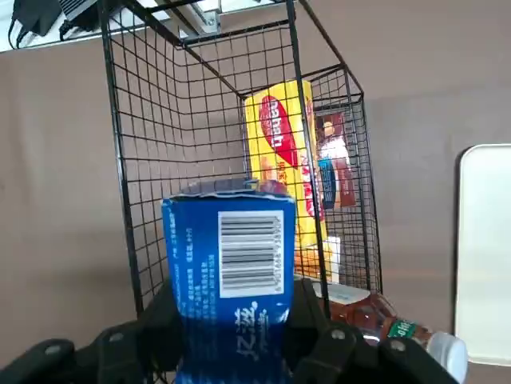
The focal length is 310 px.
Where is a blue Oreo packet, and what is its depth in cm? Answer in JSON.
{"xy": [229, 228], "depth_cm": 10.5}
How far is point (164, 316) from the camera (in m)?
0.110
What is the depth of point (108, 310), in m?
0.678
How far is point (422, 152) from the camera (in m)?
0.536
